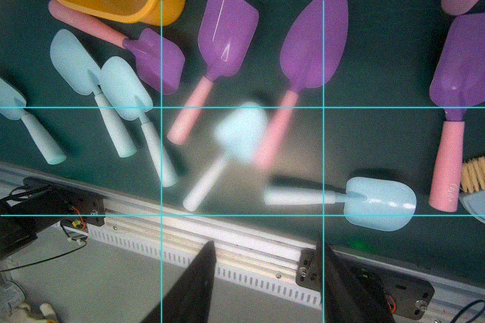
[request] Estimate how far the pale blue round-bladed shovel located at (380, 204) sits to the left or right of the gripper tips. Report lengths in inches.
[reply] 6.2 to the right
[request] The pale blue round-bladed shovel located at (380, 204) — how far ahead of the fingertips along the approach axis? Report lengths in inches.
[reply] 5.1
